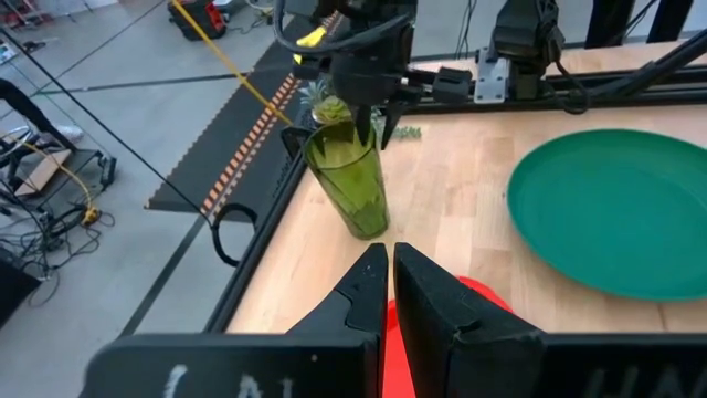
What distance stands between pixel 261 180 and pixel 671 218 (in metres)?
1.79

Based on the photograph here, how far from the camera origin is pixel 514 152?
547 mm

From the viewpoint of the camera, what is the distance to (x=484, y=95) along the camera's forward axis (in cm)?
61.9

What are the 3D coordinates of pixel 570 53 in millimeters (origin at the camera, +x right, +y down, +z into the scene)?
(403, -280, 667)

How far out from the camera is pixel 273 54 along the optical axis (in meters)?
2.99

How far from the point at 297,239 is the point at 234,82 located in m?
2.66

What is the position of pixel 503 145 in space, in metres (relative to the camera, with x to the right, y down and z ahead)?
(0.231, -0.090, 0.563)

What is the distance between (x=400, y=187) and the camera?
1.839 ft

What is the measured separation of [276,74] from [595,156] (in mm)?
2591

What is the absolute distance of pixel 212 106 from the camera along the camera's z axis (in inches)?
105.02

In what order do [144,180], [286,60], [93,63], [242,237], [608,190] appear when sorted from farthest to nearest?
[93,63] → [286,60] → [144,180] → [242,237] → [608,190]

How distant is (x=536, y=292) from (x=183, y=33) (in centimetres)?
433.6

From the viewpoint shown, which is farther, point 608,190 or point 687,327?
point 608,190

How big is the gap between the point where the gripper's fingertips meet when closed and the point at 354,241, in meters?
0.41

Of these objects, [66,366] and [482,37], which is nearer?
[66,366]

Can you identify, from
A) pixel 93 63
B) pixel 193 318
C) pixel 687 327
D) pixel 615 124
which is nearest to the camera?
pixel 687 327

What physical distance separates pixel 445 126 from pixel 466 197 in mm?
167

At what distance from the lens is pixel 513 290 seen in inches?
16.11

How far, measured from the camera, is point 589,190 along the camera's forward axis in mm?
459

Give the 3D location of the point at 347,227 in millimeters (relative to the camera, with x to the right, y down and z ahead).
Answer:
(-14, 37, 535)

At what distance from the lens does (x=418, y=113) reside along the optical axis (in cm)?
66.6

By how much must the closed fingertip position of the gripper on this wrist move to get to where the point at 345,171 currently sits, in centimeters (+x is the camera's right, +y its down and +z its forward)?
(-2.3, -5.3, 29.3)

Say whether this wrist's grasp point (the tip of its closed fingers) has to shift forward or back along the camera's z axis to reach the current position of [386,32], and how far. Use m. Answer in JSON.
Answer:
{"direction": "forward", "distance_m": 0.200}

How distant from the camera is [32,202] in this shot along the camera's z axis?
2203mm

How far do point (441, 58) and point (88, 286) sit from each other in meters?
2.41

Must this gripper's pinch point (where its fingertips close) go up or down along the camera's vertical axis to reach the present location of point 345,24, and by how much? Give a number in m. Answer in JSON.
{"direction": "up", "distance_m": 0.190}

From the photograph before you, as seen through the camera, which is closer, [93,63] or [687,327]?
[687,327]
